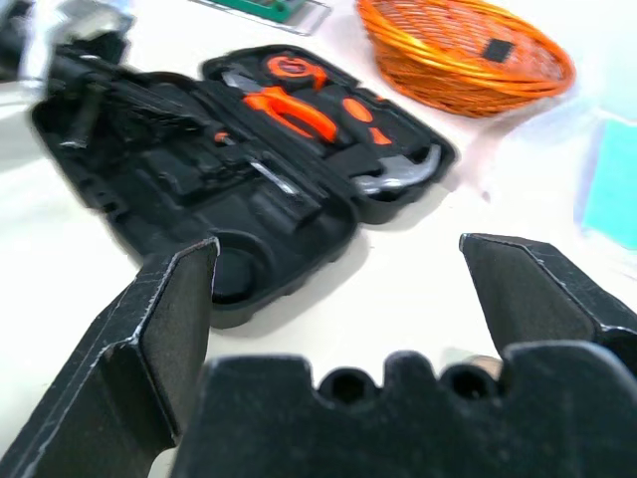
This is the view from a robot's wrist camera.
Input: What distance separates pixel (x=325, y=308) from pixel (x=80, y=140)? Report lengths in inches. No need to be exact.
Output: 9 inches
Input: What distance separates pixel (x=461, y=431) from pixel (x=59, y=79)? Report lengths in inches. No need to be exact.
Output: 13 inches
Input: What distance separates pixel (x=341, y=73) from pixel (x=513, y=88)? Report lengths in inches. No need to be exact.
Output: 7 inches
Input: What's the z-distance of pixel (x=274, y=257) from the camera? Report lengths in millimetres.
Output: 267 millimetres
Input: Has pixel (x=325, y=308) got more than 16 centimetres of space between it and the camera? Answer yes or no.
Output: yes
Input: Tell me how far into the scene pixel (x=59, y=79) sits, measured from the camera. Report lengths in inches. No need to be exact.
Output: 11 inches
